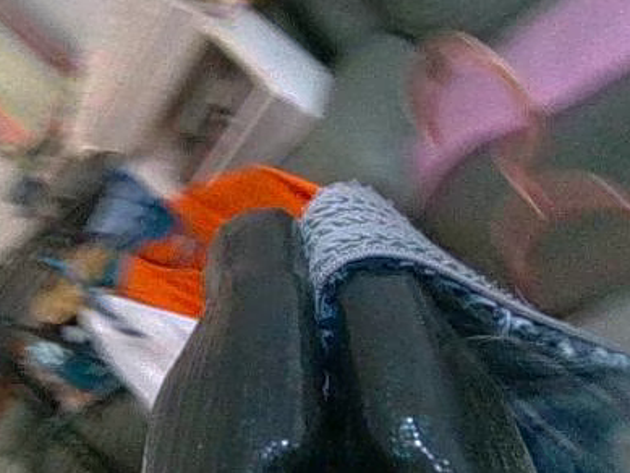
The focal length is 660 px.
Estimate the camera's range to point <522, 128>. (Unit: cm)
86.1 cm
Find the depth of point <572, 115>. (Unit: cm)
84.9 cm
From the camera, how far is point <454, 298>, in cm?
9.0 cm
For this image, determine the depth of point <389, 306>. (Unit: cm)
7.1 cm
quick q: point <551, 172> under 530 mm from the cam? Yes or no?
No
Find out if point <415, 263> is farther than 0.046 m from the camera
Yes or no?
Yes
